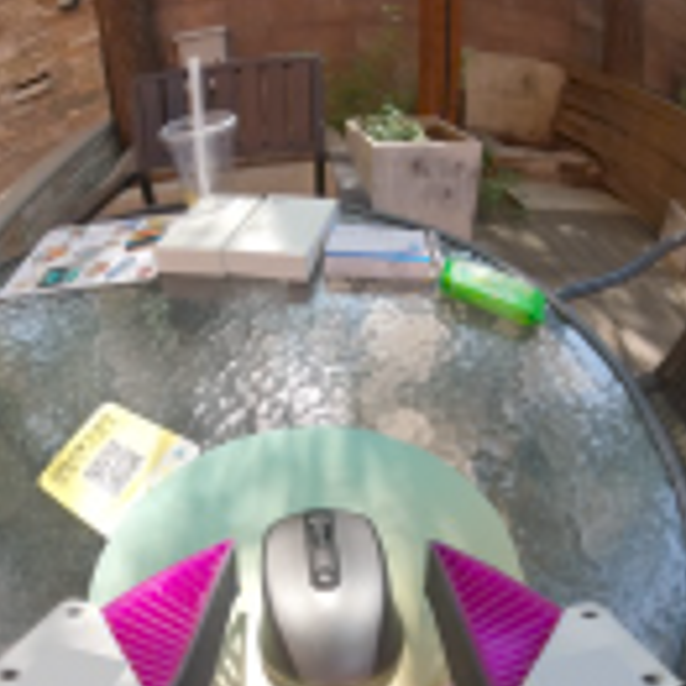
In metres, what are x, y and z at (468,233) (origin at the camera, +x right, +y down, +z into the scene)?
(0.507, -0.451, 1.776)

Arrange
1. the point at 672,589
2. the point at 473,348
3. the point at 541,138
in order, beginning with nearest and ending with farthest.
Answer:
the point at 672,589 < the point at 473,348 < the point at 541,138

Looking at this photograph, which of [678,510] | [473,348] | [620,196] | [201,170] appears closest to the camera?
[678,510]

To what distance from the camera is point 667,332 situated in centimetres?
153.1

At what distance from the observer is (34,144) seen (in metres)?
2.457

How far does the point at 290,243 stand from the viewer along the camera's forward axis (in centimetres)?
40.1

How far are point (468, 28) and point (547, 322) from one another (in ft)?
10.832

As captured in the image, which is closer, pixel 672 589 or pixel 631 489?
pixel 672 589

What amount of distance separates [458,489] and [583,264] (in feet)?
6.542

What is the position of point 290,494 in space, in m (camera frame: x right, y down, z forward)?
(-0.028, 0.082, 0.239)

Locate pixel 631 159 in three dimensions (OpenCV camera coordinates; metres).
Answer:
(1.857, -1.227, 2.345)

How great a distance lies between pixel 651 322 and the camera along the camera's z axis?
5.182ft

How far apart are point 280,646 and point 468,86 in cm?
344.3

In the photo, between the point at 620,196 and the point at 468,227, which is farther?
the point at 620,196

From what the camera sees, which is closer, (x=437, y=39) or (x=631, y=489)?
(x=631, y=489)

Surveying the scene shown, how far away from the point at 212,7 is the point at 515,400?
3271 mm

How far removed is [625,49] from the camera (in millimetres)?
2132

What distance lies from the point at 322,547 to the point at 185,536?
0.082 m

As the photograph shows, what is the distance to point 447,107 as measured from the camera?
1936mm

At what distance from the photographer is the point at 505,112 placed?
2.963 metres

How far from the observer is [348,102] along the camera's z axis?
9.781 feet

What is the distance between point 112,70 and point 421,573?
3.158 metres

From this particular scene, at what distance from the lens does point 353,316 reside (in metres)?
0.364
